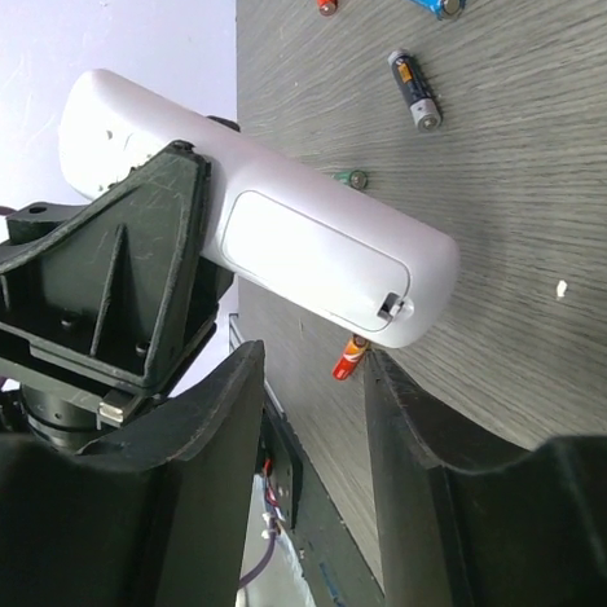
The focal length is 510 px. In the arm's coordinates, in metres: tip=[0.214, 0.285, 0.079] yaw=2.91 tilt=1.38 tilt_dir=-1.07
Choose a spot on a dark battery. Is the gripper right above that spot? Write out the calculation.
Dark battery: at (418, 96)
Where the gripper would land: (500, 348)
Offset right in the image: about -0.039 m
Offset up in the image: about 0.093 m
Image right, in the arm's axes = (cos(yaw), sin(yaw)) = (cos(2.91), sin(2.91)) = (-0.973, 0.230)
Image up, in the arm's axes = (-sin(yaw), cos(yaw)) = (-0.230, -0.973)
Move = offset right * image right + offset up * image up = -0.039 * (-0.973, 0.230) + 0.093 * (-0.230, -0.973) = (0.017, -0.099) m
Target = tip + move = (0.214, 0.285) + (0.017, -0.099) = (0.231, 0.186) m
Distance to move = sqrt(0.017^2 + (-0.099)^2) = 0.100 m
Lined up (within 0.02 m)? 0.100 >= 0.02, so no
